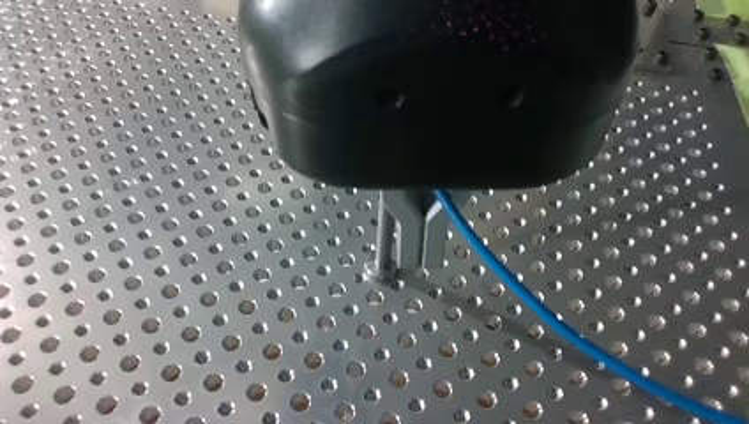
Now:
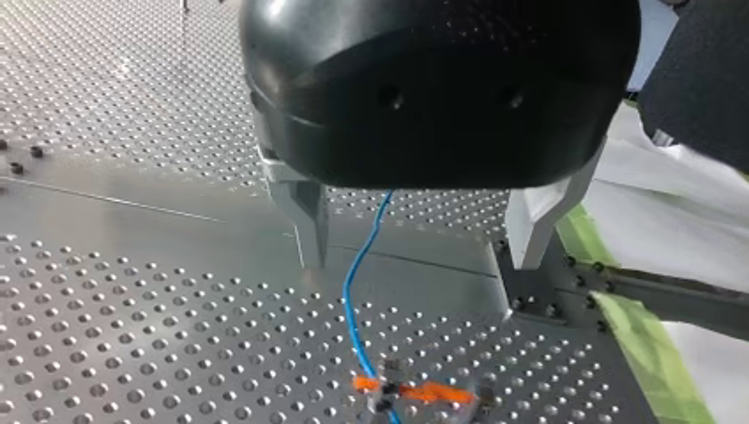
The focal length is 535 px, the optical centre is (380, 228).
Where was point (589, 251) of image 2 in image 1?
[726, 5]
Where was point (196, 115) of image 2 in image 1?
out of view
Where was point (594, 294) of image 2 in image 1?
[719, 46]
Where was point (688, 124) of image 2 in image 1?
out of view
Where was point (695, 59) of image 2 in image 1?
out of view
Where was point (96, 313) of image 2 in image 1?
[206, 57]
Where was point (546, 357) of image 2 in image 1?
[641, 101]
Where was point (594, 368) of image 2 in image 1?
[696, 111]
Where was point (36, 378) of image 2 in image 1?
[161, 100]
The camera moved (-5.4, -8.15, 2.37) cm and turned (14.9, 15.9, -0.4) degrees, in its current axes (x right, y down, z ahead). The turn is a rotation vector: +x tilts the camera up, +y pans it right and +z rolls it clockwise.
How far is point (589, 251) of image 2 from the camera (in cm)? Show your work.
Same point in image 1: (726, 5)
Lens distortion: small
With the camera's turn undone = (726, 5) rotated by (-14.9, -15.9, 0.4) degrees = (530, 174)
Disparity in y = 174 - 251 = -77 px
Pixels from centre = 174 - 228 = -54 px
Depth = (focal length * move down - pixels from centre * move ahead) / disparity = (535 * (-8.15) - (-54) * 2.37) / (-77) = (-4360.25 - (-127.98)) / (-77) = -4232.27 / (-77) = 55.0 cm
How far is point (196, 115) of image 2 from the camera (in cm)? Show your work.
Same point in image 1: out of view, so can't triangulate
Depth ≈ 59.9 cm
